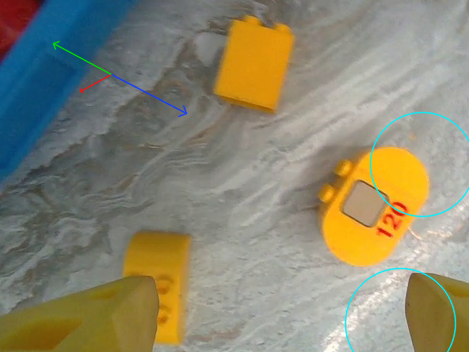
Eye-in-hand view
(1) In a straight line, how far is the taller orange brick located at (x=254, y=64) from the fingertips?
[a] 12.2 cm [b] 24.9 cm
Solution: [a]
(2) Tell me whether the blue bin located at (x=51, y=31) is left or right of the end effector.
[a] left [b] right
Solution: [a]
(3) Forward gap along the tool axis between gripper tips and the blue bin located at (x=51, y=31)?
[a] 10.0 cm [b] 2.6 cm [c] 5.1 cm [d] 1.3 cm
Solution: [a]
